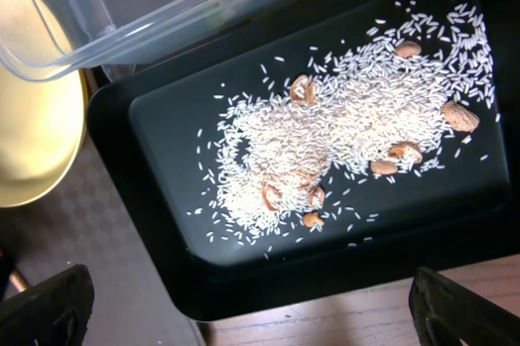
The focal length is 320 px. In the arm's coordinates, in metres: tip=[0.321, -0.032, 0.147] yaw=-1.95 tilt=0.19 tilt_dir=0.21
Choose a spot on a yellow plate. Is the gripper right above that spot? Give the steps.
Yellow plate: pixel (8, 127)
Spot straight below the gripper: (270, 169)
Offset right in the picture ≈ -0.216 m
Offset up in the picture ≈ 0.028 m
Picture right, in the arm's axes = (cos(yaw), sin(yaw)) = (cos(-1.95), sin(-1.95)) = (-0.370, -0.929)
Picture up, in the arm's axes = (-sin(yaw), cos(yaw)) = (0.929, -0.370)
Move = offset right × picture right + offset up × picture up = -0.216 × (-0.370, -0.929) + 0.028 × (0.929, -0.370) = (0.106, 0.190) m
Goal = tip + move = (0.321, -0.032) + (0.106, 0.190) = (0.427, 0.158) m
Length of the move = √(0.106² + 0.190²) = 0.218 m
Lined up (within 0.02 m)? 0.218 ≥ 0.02, so no
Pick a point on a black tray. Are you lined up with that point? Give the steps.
Black tray: pixel (473, 213)
Spot straight below the gripper: (270, 169)
Offset right in the picture ≈ 0.151 m
Offset up in the picture ≈ -0.030 m
Picture right, in the arm's axes = (cos(yaw), sin(yaw)) = (cos(-1.95), sin(-1.95)) = (-0.370, -0.929)
Picture up, in the arm's axes = (-sin(yaw), cos(yaw)) = (0.929, -0.370)
Move = offset right × picture right + offset up × picture up = 0.151 × (-0.370, -0.929) + (-0.030) × (0.929, -0.370) = (-0.084, -0.129) m
Goal = tip + move = (0.321, -0.032) + (-0.084, -0.129) = (0.237, -0.161) m
Length of the move = √((-0.084)² + (-0.129)²) = 0.154 m
Lined up (within 0.02 m)? 0.154 ≥ 0.02, so no
